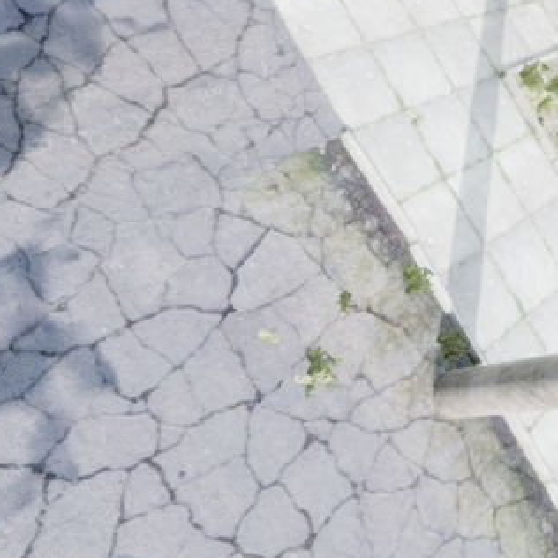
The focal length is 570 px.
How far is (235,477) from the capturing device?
204 inches

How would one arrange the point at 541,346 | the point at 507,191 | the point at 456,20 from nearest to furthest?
the point at 541,346 < the point at 507,191 < the point at 456,20

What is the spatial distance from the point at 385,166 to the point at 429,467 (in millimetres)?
3315

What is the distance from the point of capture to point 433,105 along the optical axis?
705 cm

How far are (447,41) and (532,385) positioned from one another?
5128 millimetres

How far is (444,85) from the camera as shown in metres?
7.20

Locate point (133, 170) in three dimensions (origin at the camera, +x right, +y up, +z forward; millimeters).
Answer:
(-1316, 1048, 5497)

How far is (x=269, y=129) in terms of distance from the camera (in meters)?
6.10

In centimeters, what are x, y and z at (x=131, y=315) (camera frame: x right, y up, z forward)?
(-121, -27, 521)

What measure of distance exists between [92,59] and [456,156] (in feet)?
14.2

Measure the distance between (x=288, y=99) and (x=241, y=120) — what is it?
0.67 meters

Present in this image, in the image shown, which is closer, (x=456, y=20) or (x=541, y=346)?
(x=541, y=346)

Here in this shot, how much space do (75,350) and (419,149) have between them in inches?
172

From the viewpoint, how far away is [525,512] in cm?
607

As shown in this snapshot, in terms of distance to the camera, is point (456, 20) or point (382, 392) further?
point (456, 20)

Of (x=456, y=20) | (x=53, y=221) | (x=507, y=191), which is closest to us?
(x=53, y=221)

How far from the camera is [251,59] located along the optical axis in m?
6.23

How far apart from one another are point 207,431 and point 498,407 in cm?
261

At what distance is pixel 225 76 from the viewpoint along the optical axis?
19.9ft

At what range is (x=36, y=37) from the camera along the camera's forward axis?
5.47m

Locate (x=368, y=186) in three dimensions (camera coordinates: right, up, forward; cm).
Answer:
(105, 109, 637)

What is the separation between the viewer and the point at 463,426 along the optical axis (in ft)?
19.9

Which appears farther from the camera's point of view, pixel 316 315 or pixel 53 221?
pixel 316 315
